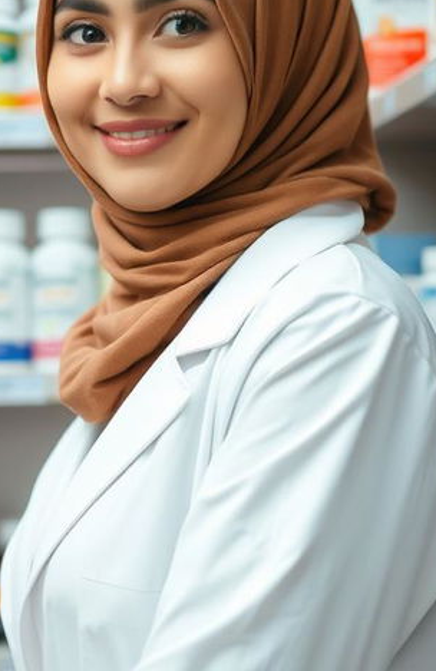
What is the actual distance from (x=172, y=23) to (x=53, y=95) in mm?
147

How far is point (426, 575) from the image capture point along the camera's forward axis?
1092 millimetres

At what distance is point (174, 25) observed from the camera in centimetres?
119

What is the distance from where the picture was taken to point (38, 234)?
2709 mm

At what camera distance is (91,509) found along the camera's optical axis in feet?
3.87

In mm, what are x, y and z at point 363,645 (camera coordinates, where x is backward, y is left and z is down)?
(-1012, -111, 237)

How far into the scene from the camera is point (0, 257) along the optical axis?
236 centimetres

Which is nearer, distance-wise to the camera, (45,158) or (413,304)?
(413,304)

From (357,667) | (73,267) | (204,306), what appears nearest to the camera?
(357,667)

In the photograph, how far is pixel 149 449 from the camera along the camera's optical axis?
1158mm

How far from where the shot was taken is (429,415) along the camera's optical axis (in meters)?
1.05

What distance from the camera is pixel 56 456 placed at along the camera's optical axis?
142cm

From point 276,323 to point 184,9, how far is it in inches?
12.3

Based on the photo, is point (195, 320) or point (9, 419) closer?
point (195, 320)

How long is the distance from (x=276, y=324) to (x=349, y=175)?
0.89ft

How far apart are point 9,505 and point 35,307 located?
52 centimetres

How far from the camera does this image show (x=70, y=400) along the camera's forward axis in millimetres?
1326

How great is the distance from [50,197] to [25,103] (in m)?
0.32

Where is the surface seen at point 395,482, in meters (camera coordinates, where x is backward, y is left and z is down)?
(-1.03, -0.14, 0.11)

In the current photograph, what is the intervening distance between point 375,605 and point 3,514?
179 cm

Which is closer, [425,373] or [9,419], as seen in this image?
[425,373]

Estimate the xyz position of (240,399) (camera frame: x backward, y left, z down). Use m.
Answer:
(-1.07, -0.02, 0.05)

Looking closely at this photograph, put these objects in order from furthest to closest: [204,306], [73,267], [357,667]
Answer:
[73,267] > [204,306] > [357,667]
